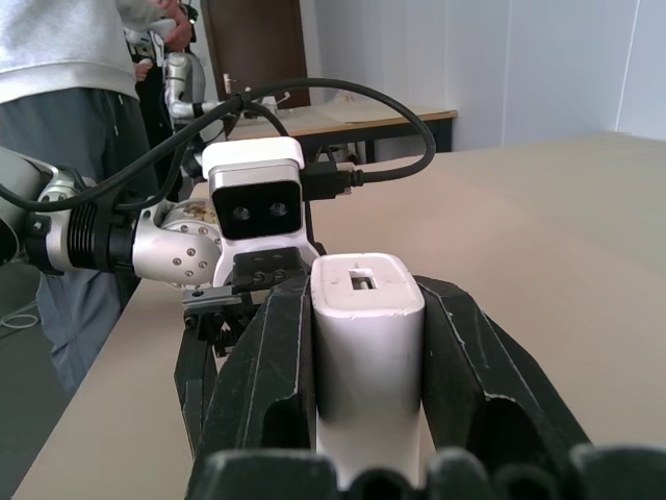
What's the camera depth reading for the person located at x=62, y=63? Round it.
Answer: 82 centimetres
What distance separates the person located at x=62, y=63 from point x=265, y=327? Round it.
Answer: 99 centimetres
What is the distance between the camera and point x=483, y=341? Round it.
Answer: 7 centimetres
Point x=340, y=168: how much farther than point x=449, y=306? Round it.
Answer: 14 centimetres
